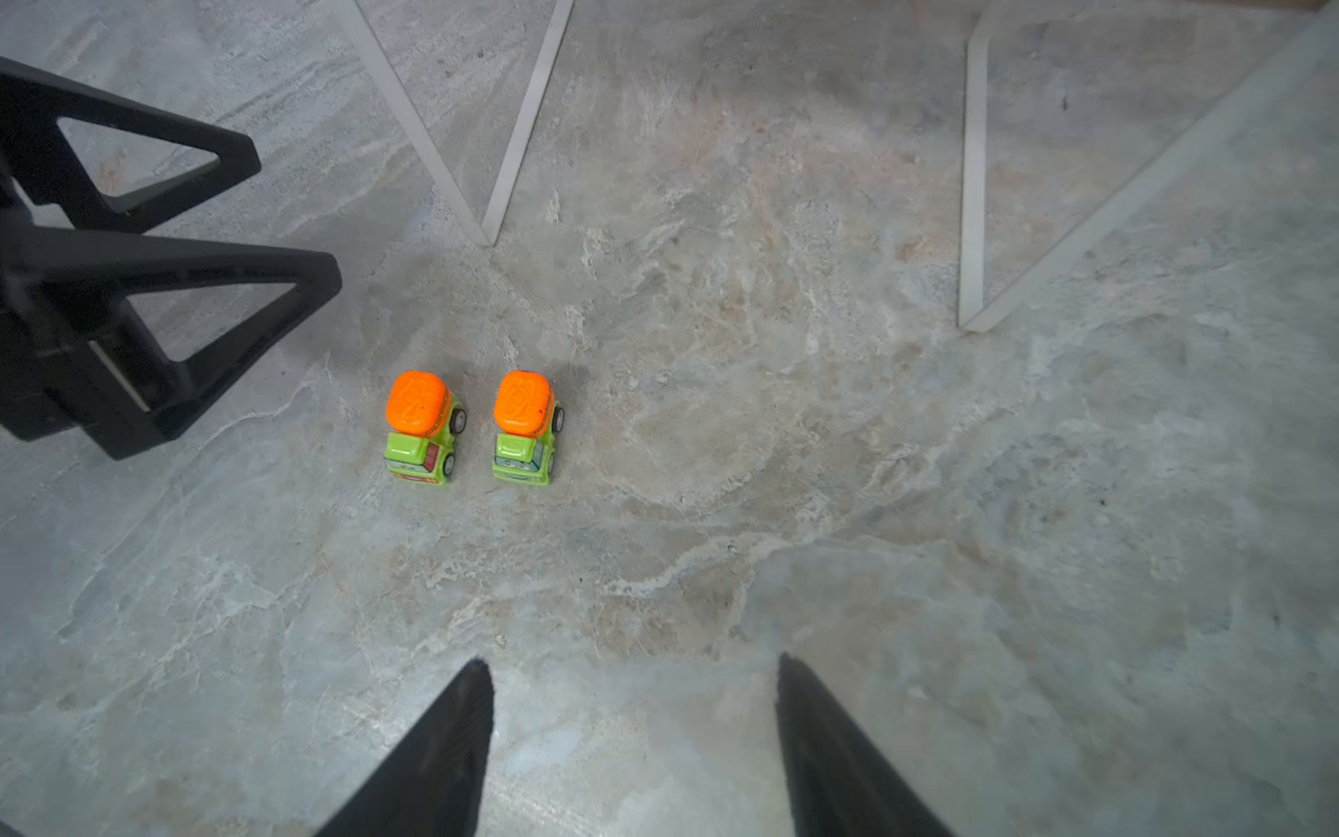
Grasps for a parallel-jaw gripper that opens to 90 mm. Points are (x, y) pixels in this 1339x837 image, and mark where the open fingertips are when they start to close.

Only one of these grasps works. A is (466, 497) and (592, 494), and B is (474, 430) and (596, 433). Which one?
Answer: B

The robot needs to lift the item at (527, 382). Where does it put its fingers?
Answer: [[490, 429], [576, 444]]

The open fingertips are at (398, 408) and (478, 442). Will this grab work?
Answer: Yes

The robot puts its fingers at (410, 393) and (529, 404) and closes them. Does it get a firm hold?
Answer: No

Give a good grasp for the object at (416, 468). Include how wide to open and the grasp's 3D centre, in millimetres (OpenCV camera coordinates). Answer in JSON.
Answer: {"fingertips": [[383, 435], [480, 458]], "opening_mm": 56, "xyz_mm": [-108, 14, 250]}

